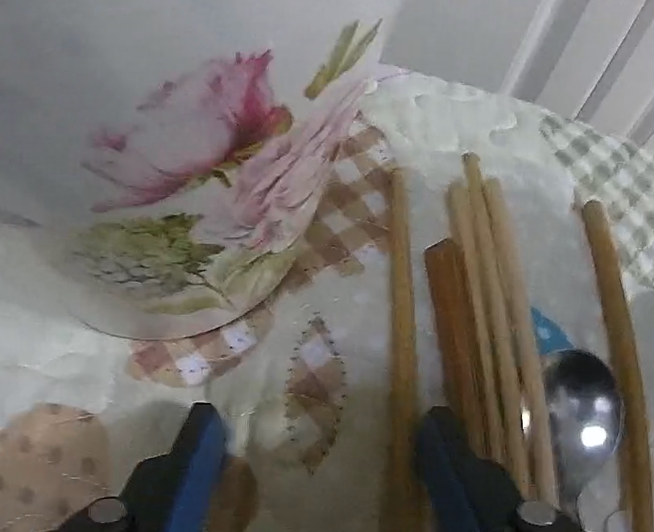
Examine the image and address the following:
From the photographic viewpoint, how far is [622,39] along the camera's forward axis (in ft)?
1.228

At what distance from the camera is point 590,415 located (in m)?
0.117

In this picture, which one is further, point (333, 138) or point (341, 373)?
point (341, 373)

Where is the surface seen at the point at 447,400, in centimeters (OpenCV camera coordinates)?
(3.4, 3.7, 13.4)

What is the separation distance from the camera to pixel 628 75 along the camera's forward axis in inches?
16.06

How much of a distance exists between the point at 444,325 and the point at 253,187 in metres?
0.084

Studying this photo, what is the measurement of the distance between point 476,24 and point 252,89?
401 mm

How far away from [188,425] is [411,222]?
0.098 metres

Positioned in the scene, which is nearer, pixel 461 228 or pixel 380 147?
pixel 461 228

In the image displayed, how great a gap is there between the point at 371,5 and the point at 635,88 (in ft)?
1.625

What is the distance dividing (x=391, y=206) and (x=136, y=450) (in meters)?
0.111

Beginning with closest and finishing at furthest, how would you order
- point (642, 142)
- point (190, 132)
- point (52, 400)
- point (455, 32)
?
point (190, 132), point (52, 400), point (455, 32), point (642, 142)

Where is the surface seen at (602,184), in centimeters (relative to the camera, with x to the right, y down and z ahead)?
(12.1, -3.7, 19.3)

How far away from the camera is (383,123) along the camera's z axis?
7.47 inches

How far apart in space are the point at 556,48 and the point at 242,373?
1.402 ft

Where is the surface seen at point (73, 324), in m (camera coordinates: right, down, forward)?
(-0.074, 0.016, 0.131)

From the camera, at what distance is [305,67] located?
65 millimetres

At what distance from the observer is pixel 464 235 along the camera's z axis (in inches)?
6.24

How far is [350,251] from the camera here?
0.512ft

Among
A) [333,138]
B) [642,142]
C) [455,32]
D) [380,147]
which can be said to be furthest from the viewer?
[642,142]

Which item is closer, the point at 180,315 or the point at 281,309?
the point at 180,315

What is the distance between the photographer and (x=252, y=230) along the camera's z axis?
9.8cm

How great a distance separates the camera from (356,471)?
12.1cm
